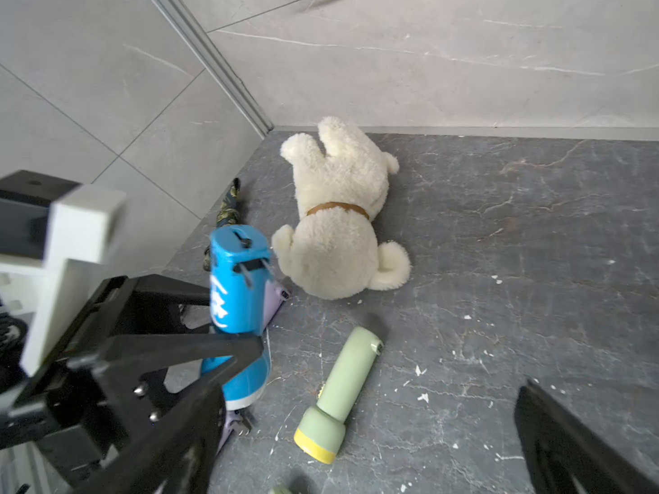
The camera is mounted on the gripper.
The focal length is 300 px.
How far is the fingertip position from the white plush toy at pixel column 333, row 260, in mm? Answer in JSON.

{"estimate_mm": 253}

